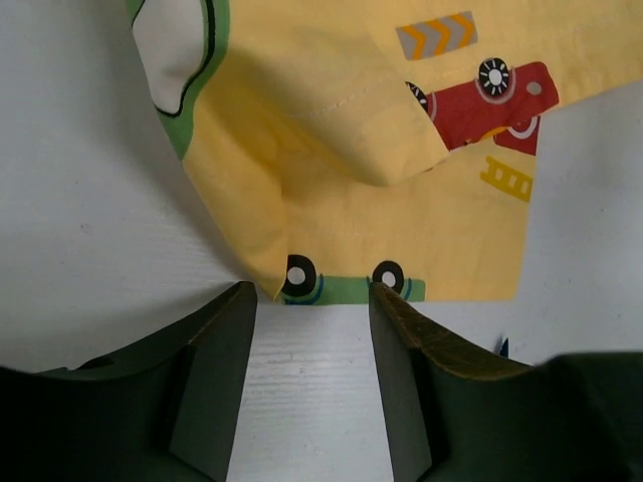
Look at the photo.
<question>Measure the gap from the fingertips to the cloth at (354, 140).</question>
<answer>about 6.0 cm</answer>
